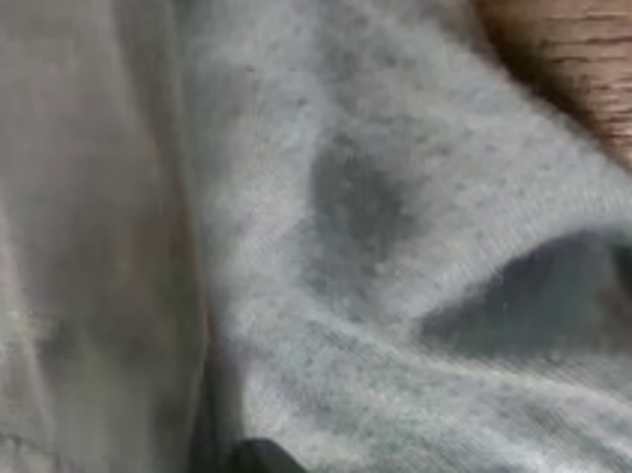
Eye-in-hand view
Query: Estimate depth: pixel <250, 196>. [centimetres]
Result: Roughly 9.7 cm from the viewpoint.
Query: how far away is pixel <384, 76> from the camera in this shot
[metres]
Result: 0.093 m.
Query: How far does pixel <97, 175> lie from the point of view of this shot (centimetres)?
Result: I'd say 9.4 cm.
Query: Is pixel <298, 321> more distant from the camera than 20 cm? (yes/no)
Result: no
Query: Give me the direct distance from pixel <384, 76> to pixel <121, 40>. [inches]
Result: Roughly 1.0 in.
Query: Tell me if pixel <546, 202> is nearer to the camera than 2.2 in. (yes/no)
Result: no
